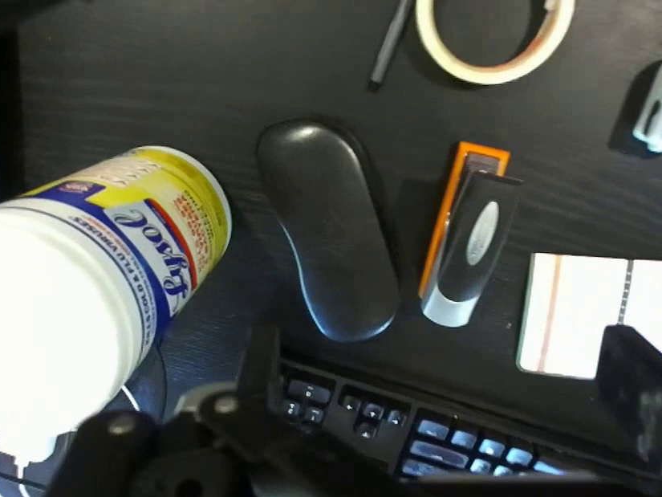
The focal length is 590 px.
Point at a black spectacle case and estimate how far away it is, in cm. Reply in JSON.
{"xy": [329, 229], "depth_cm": 40.1}
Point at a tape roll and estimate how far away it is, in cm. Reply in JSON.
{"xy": [493, 74], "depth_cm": 37.4}
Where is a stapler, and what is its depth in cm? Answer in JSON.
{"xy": [472, 233], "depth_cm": 35.7}
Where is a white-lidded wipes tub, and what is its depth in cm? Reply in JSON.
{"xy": [79, 265], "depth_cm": 25.1}
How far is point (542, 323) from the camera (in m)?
0.452
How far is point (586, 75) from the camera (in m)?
0.391
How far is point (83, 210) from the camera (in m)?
0.282
